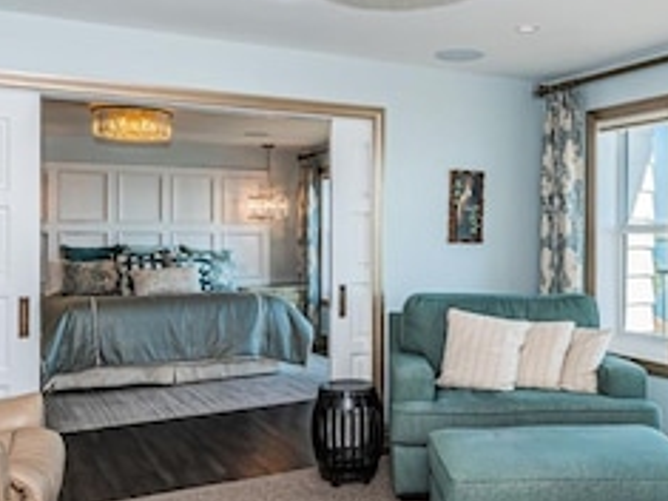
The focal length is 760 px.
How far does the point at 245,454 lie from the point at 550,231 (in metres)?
2.50

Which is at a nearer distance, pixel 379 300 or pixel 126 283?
pixel 379 300

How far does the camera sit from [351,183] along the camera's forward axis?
16.3 ft

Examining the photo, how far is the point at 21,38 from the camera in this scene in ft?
13.4

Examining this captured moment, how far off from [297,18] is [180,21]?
0.62m

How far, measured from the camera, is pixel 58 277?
819 centimetres

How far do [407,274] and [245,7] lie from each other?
6.77ft

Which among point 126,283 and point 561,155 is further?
point 126,283

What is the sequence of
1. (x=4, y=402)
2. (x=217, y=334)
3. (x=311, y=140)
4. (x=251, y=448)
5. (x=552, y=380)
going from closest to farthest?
1. (x=4, y=402)
2. (x=552, y=380)
3. (x=251, y=448)
4. (x=217, y=334)
5. (x=311, y=140)

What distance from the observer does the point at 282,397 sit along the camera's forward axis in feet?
20.5

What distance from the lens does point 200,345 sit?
6.76 m

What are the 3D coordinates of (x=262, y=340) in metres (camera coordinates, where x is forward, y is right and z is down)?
(7.06, -0.63, 0.85)

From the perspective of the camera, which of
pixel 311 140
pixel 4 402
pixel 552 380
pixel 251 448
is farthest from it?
pixel 311 140

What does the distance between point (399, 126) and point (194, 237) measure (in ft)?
15.1

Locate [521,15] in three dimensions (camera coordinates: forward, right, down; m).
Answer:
(3.86, 0.97, -1.19)

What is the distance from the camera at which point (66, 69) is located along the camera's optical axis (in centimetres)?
417

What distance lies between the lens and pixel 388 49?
4.64m

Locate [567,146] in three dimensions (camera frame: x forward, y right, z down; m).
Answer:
(5.06, 1.60, -0.69)

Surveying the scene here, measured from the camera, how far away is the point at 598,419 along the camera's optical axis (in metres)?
3.72

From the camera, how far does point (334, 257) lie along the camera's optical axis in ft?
16.2

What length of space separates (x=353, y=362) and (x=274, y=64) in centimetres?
193

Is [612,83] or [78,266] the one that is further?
[78,266]

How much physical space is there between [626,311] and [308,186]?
4930 mm
